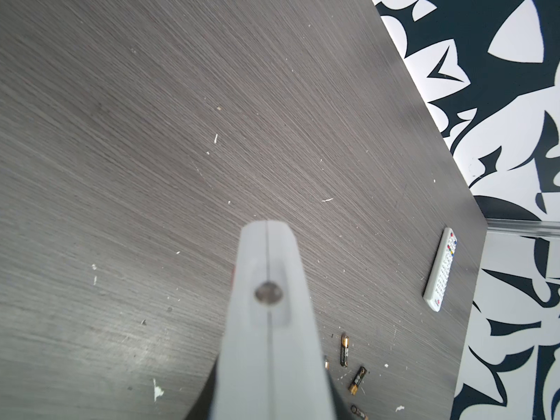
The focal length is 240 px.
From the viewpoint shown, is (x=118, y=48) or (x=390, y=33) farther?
(x=390, y=33)

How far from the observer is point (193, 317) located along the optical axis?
0.248 metres

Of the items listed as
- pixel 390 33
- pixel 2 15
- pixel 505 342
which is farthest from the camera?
pixel 505 342

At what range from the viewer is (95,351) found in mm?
199

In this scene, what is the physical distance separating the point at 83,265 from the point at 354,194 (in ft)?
1.186

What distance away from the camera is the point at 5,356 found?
6.55 inches

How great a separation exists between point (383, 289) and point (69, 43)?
0.532 metres

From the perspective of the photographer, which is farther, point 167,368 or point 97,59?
point 167,368

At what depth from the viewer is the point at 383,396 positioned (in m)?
0.470

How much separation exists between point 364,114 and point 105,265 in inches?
16.24

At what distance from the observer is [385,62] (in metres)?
0.439

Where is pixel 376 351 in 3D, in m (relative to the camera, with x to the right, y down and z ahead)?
(0.174, 0.242, 0.452)

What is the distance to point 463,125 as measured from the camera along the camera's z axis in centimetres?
58.6

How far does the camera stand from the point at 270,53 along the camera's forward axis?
29.0cm

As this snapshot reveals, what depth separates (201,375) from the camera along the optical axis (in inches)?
10.09

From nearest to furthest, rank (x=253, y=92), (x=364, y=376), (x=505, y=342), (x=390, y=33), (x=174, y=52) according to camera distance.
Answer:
(x=174, y=52), (x=253, y=92), (x=364, y=376), (x=390, y=33), (x=505, y=342)

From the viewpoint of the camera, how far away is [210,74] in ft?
0.809

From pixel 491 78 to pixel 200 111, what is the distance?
1.876ft

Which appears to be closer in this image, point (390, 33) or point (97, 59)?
point (97, 59)

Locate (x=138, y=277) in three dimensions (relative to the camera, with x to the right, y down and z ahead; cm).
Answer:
(-13.4, 5.9, 21.5)

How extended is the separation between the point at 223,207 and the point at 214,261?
0.057m

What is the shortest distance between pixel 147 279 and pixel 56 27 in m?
0.209

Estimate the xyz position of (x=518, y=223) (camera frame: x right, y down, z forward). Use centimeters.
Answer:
(75.2, 3.9, 79.3)
